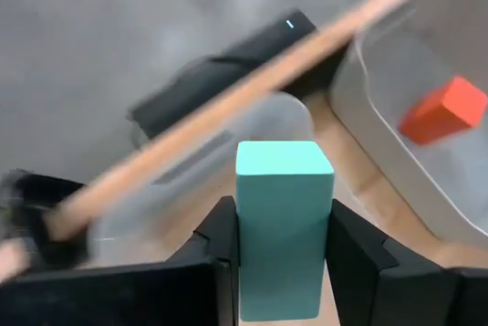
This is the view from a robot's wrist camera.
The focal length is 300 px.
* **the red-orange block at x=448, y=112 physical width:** 3.6 cm
